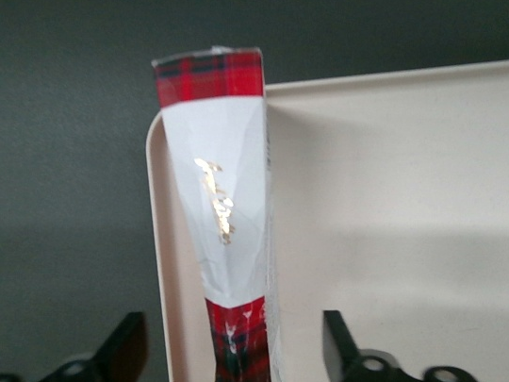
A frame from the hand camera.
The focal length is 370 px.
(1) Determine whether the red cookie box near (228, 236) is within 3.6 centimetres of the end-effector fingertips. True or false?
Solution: False
